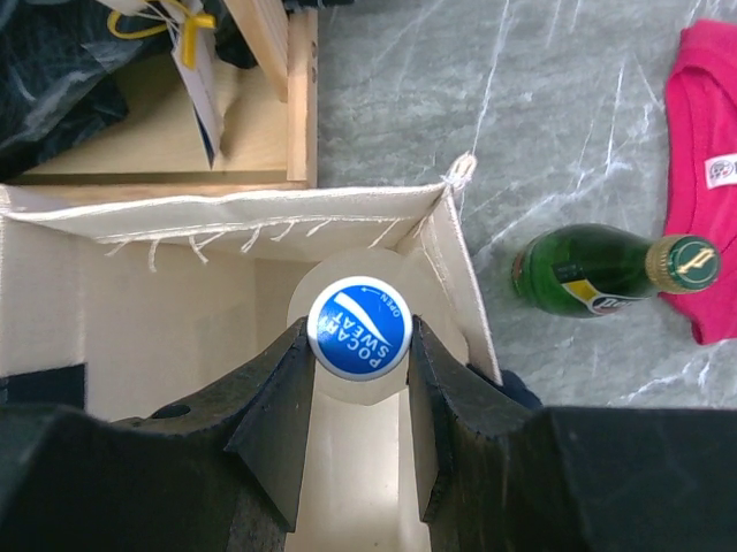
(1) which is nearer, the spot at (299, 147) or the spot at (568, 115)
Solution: spot at (299, 147)
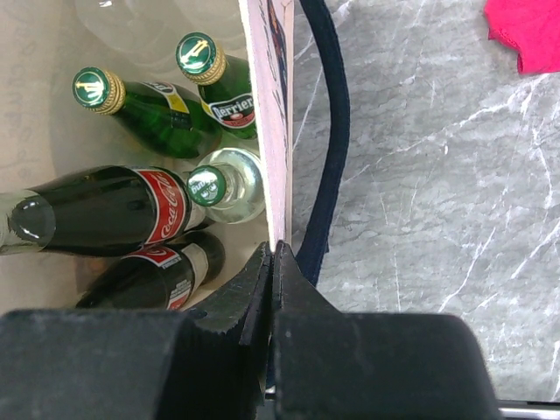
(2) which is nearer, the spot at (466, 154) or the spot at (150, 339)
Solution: spot at (150, 339)
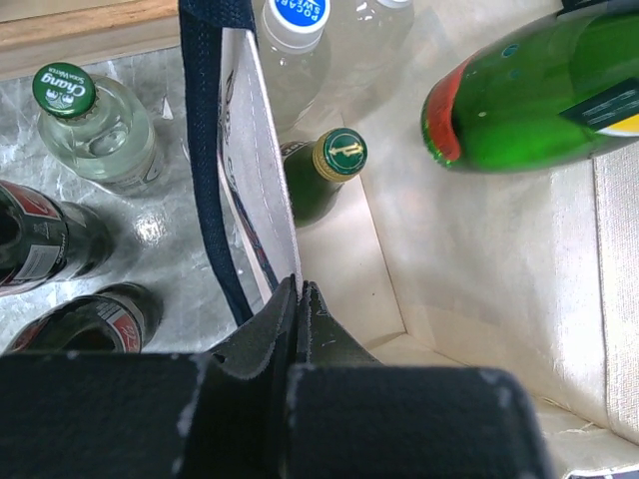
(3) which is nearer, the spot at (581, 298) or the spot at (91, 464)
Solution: spot at (91, 464)
